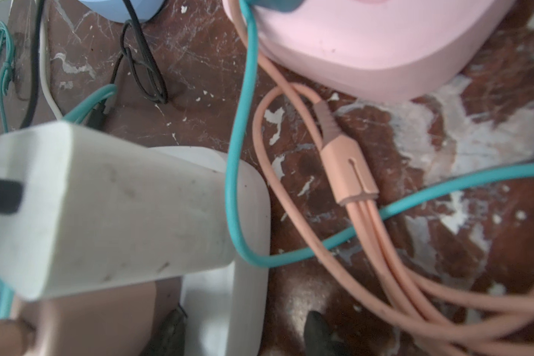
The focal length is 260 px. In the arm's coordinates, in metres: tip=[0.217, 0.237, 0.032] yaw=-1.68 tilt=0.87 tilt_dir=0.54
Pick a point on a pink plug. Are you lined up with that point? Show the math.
Pink plug: at (85, 332)
Where the gripper would land if it went straight down: (238, 321)
Offset right in the picture: about -0.017 m
Offset up in the picture: about 0.006 m, after correcting for the viewing angle (in raw pixels, the point is below the landing spot)
Picture right, in the arm's axes = (cos(yaw), sin(yaw)) = (cos(-1.68), sin(-1.68)) = (-0.109, -0.994)
Picture up, in the arm's axes = (-sin(yaw), cos(yaw)) = (0.994, -0.109)
Move = offset right * picture right + offset up * picture up = -0.017 * (-0.109, -0.994) + 0.006 * (0.994, -0.109) = (0.008, 0.016) m
Target = tip + move = (0.217, 0.237) + (0.008, 0.016) = (0.225, 0.253) m
Length of the move = sqrt(0.008^2 + 0.016^2) = 0.018 m
Lined up (within 0.02 m)? 0.018 < 0.02, so yes
